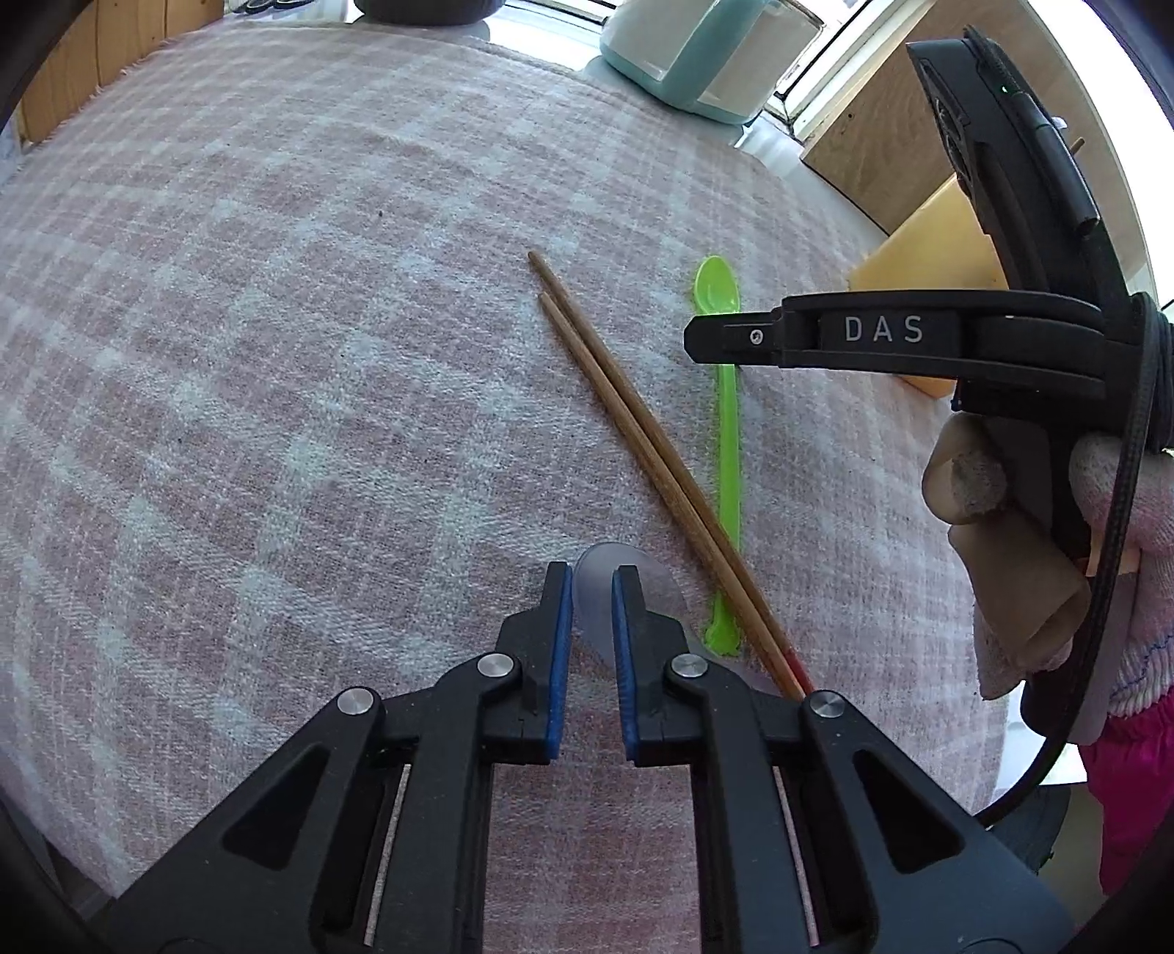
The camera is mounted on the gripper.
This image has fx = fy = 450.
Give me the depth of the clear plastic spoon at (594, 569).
~12.8 centimetres
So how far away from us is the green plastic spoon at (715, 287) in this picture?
~19.8 centimetres
